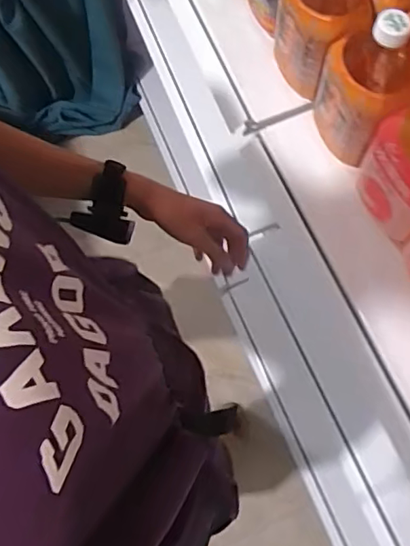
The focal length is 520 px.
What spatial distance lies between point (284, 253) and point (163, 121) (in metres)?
0.838

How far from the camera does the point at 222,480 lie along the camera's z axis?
2.037ft

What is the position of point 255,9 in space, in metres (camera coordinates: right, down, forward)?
(0.062, -0.330, 0.605)

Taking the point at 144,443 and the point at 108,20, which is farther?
the point at 108,20

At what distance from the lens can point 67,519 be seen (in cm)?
30.5

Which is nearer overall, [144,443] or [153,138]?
[144,443]

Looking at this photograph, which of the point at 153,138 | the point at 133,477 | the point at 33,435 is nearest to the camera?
the point at 33,435

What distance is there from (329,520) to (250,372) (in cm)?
38.2

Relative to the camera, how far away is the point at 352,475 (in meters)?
0.952

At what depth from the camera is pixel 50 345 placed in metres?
0.349

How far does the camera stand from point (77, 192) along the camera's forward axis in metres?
0.597

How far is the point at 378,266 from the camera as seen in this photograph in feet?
1.972

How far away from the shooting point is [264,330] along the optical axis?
1.456 meters

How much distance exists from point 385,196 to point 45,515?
0.383 m

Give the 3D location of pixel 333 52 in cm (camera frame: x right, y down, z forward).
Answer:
(12.9, -22.1, 48.3)

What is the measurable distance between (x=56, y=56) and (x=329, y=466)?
4.405 ft

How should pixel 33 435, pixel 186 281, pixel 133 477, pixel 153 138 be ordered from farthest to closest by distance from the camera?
pixel 153 138, pixel 186 281, pixel 133 477, pixel 33 435

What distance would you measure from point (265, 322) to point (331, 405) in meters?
0.487

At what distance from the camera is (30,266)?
38.6cm

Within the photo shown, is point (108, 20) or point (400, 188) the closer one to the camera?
point (400, 188)

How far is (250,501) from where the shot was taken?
1.438 metres

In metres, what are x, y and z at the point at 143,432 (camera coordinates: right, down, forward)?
(-0.046, 0.122, 0.457)

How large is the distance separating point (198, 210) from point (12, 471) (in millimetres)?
388
